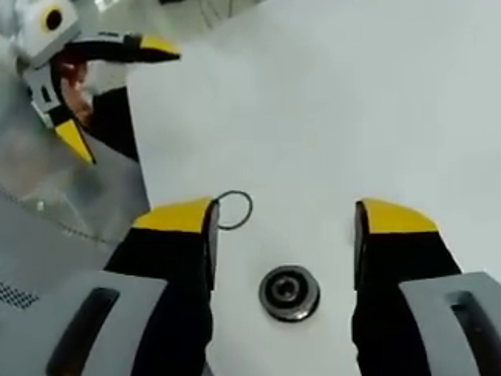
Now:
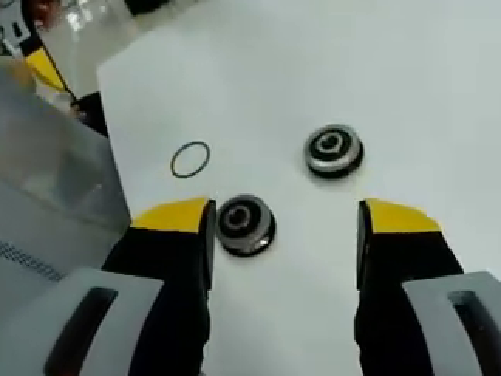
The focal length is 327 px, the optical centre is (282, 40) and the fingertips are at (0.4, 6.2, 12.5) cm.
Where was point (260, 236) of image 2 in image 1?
[306, 308]
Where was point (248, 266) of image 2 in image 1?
[289, 332]
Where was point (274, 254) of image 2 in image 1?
[316, 323]
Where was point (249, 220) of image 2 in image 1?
[297, 293]
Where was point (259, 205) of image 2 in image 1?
[305, 276]
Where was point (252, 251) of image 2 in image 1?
[295, 318]
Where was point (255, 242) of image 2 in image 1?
[300, 313]
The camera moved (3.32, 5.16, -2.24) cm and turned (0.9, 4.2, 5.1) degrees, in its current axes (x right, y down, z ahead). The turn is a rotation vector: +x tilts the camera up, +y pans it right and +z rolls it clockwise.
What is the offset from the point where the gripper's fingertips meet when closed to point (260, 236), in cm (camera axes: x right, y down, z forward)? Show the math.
In image 1: (306, 308)
Lens distortion: too large to triangulate
Estimated depth ≈ 18.1 cm
Right of the camera ≈ -1.4 cm
Down from the camera ≈ 12.4 cm
From the fingertips = (right, down, depth) - fingertips = (-1.4, 12.4, 18.1) - (0.4, 6.2, 12.5) = (-1.8, 6.2, 5.6) cm
If I closed now, would that point be between the fingertips? no
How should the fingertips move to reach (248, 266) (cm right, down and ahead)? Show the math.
In image 1: (289, 332)
Lens distortion: too large to triangulate
Estimated depth ≈ 17.7 cm
Right of the camera ≈ -2.3 cm
Down from the camera ≈ 14.9 cm
From the fingertips = (right, down, depth) - fingertips = (-2.3, 14.9, 17.7) - (0.4, 6.2, 12.5) = (-2.7, 8.7, 5.2) cm
If I closed now, would that point be between the fingertips? no
